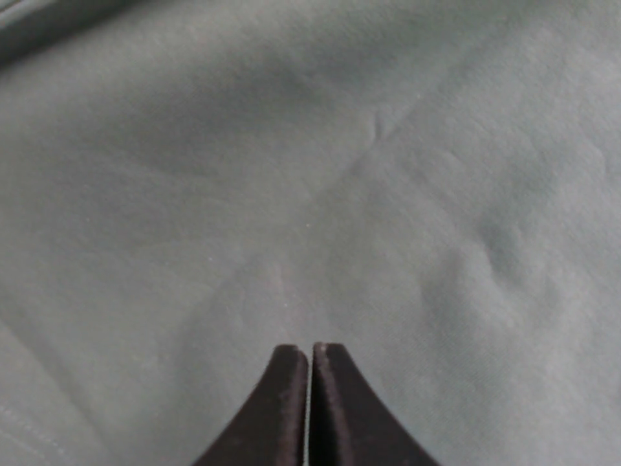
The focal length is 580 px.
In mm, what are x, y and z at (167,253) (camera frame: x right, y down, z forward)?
(-39, 6, 159)

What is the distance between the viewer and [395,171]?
155 millimetres

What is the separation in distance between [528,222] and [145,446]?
12.8 centimetres

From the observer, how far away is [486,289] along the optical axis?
158mm

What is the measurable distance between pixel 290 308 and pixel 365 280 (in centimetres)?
2.2

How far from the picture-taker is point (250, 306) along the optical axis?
0.163 m

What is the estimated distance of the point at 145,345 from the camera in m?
0.166

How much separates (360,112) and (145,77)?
54 mm

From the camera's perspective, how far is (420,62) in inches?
5.81

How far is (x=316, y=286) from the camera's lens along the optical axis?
0.161m

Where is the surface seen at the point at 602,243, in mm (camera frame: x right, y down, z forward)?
(78, 3, 159)

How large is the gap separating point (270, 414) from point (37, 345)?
4.21 inches

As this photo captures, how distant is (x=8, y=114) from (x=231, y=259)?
67 mm

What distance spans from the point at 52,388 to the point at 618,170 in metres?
0.168

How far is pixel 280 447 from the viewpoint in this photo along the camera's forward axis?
77 mm

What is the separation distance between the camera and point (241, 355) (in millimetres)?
166

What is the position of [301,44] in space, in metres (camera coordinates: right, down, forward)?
(-0.002, -0.045, 0.142)

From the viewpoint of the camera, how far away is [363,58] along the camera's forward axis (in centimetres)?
14.5
